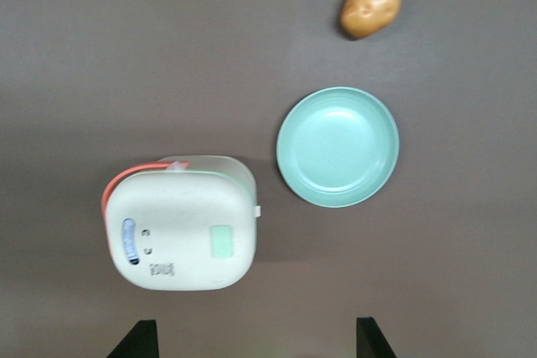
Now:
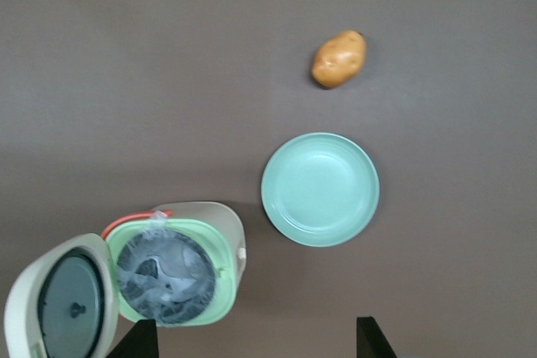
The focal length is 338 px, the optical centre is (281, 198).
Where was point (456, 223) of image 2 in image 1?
[467, 189]
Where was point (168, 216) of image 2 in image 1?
[186, 168]
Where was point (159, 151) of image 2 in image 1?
[164, 97]
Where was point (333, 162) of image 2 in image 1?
[352, 120]
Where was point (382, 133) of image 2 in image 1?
[405, 92]
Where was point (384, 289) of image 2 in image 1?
[391, 252]
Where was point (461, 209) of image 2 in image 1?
[474, 176]
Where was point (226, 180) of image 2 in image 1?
[237, 133]
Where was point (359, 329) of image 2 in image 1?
on the gripper
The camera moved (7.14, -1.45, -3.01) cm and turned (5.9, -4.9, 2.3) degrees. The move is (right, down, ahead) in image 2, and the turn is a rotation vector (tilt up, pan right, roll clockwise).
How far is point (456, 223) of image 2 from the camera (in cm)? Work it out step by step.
Match in image 1: (467, 189)
Lens distortion: small
Corrected for the turn = (467, 189) rotated by (-5.9, 4.9, -2.3) degrees = (507, 216)
Disparity in x = 507 − 456 = 51 px
Pixels from centre = 507 − 281 = 226 px
Depth = (focal length × move right − pixels from centre × move ahead) / disparity = (338 × 7.14 − 226 × (-3.01)) / 51 = (2413.32 − (-680.26)) / 51 = 3093.58 / 51 = 60.7 cm
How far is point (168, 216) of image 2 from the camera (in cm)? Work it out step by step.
Match in image 1: (186, 168)
Lens distortion: small
Corrected for the turn = (186, 168) rotated by (-5.9, 4.9, -2.3) degrees = (216, 206)
Disparity in x = 216 − 168 = 48 px
Pixels from centre = 216 − 281 = -65 px
Depth = (focal length × move right − pixels from centre × move ahead) / disparity = (338 × 7.14 − (-65) × (-3.01)) / 48 = (2413.32 − 195.65) / 48 = 2217.67 / 48 = 46.2 cm
